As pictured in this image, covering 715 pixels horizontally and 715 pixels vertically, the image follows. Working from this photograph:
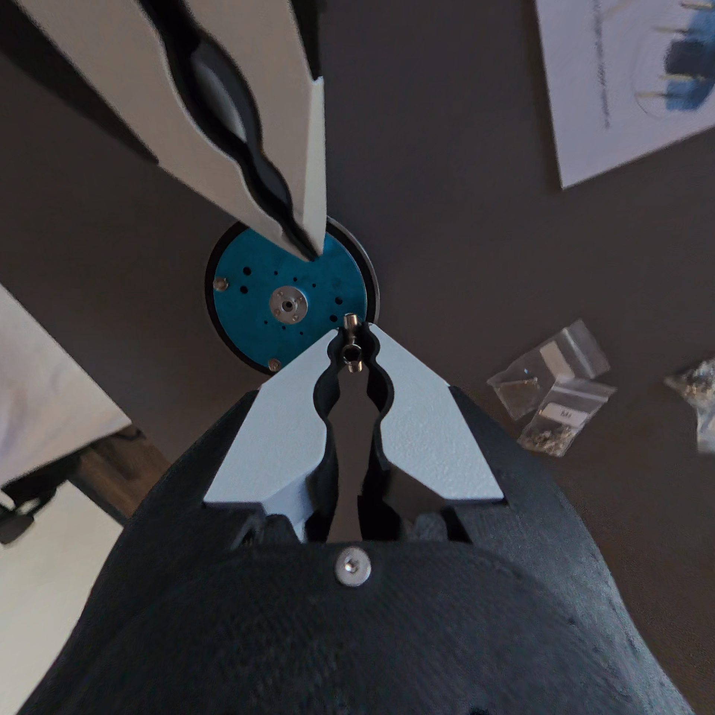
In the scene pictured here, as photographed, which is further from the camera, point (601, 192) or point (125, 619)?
point (601, 192)

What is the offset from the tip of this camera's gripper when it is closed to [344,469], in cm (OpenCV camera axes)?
(-0.8, 10.0, 7.9)

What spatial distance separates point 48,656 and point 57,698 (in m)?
2.44

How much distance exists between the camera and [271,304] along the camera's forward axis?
0.514 feet

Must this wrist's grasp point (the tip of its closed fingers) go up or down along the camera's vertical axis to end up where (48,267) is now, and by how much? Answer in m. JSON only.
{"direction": "up", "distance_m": 0.042}

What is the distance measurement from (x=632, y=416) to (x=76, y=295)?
0.37 meters

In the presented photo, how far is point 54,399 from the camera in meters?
0.35

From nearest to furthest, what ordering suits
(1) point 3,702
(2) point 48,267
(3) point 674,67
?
(3) point 674,67 → (2) point 48,267 → (1) point 3,702

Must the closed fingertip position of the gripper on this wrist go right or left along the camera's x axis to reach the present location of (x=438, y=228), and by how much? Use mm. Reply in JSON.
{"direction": "right", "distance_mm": 46}

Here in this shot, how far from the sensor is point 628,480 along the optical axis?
22.3cm

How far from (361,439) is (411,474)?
0.513 ft

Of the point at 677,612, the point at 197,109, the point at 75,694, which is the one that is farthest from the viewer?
the point at 677,612

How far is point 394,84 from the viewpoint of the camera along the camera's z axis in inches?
5.57

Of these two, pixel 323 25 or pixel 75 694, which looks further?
pixel 323 25

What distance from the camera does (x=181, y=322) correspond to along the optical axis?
193 millimetres

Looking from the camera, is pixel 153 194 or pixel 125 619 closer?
pixel 125 619

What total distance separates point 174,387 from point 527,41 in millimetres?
273

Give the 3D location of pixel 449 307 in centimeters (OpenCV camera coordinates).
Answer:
(5.5, -3.0, 18.1)

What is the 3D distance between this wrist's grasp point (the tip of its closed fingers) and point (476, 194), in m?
0.10

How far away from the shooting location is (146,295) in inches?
7.36

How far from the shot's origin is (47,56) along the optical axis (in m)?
0.08

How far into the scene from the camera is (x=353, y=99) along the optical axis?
14.4 centimetres

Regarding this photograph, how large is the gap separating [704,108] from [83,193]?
1.032 ft

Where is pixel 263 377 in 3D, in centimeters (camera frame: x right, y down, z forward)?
(-6.4, 1.4, 20.5)

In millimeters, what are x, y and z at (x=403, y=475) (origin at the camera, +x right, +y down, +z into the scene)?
(11, 27, 69)

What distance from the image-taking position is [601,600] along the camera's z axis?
4.9 cm

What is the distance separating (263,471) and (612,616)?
6.8cm
